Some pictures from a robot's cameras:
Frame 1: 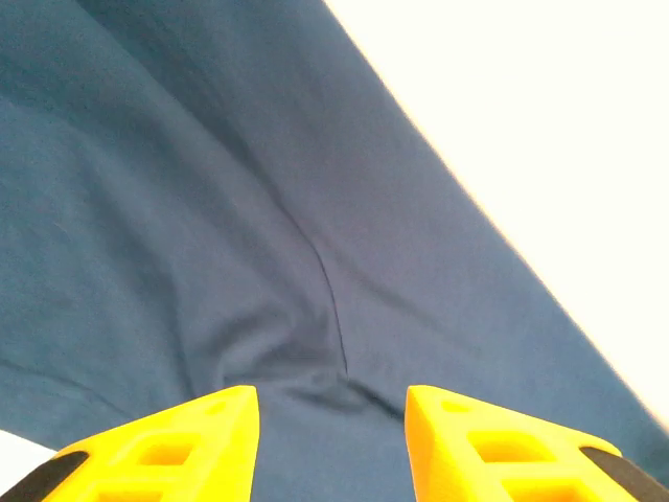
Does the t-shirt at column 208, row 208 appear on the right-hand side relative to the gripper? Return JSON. {"value": false}
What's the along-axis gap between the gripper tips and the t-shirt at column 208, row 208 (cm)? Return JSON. {"value_cm": 10.0}
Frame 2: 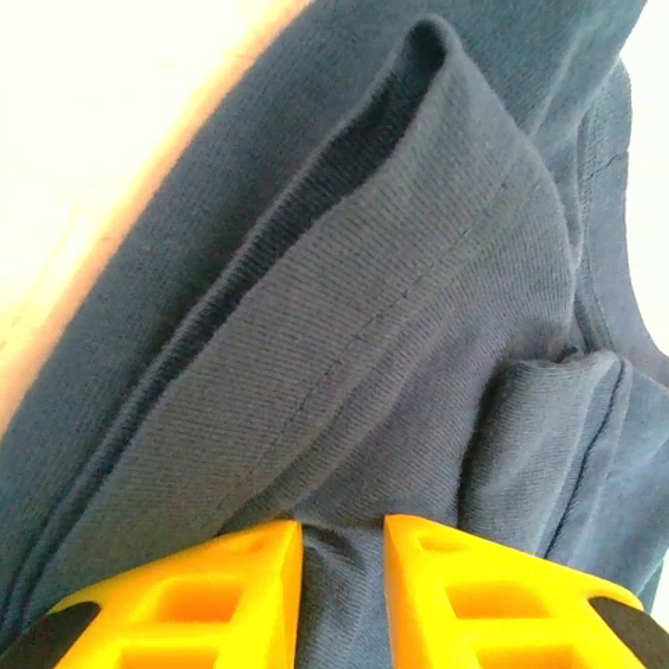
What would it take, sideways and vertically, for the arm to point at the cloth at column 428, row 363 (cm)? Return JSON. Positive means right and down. {"right_cm": 1.5, "down_cm": -2.8}
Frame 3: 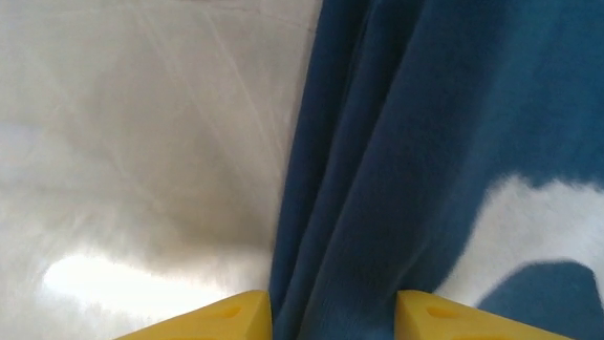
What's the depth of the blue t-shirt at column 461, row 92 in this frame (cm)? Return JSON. {"value_cm": 8.3}
